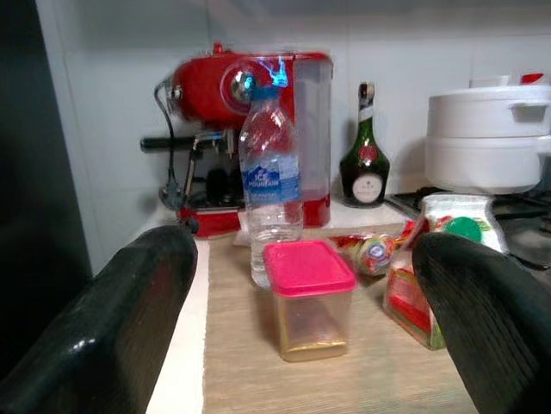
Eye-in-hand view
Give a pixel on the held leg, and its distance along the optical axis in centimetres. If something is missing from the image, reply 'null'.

null

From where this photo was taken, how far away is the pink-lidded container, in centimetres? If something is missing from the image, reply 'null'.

The pink-lidded container sits about 25.4 cm away.

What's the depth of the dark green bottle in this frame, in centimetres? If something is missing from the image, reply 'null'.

About 66.7 cm.

